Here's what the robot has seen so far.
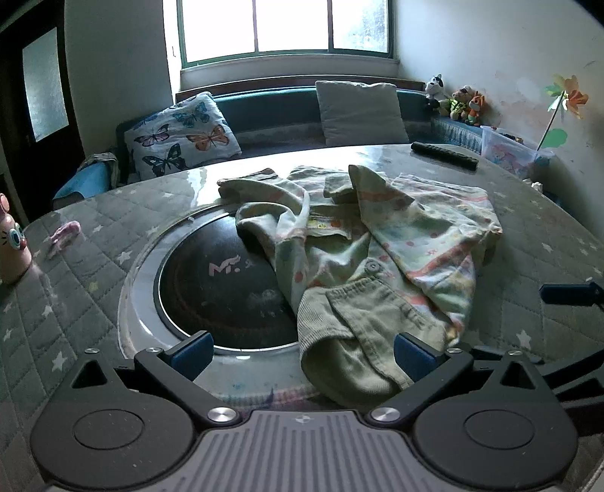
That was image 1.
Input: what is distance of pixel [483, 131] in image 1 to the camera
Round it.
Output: Approximately 127 cm
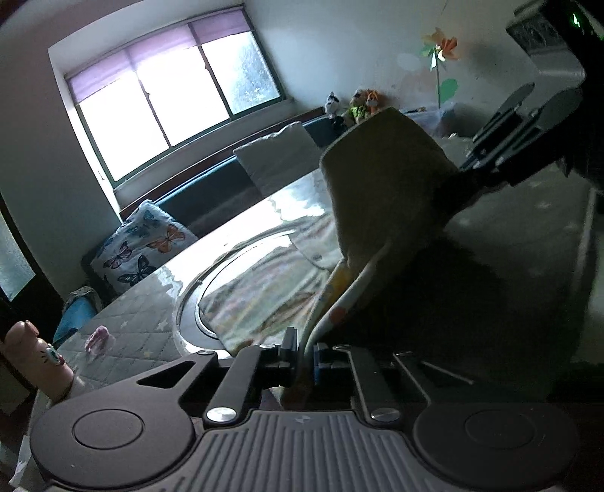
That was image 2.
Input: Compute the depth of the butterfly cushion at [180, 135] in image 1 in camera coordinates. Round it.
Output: Approximately 134 cm
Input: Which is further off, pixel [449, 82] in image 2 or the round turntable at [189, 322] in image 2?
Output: Pixel [449, 82] in image 2
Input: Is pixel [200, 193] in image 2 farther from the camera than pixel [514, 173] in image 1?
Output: Yes
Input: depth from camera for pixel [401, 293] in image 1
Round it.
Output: Approximately 24 cm
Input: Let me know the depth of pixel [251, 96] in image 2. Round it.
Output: Approximately 258 cm
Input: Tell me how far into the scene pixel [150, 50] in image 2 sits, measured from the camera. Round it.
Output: Approximately 184 cm
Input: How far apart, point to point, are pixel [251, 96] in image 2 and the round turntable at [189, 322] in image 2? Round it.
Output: Approximately 295 cm
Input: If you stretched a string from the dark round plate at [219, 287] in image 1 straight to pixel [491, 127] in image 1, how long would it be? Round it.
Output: Approximately 188 cm
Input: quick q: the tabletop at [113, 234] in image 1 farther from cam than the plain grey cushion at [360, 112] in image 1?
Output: No
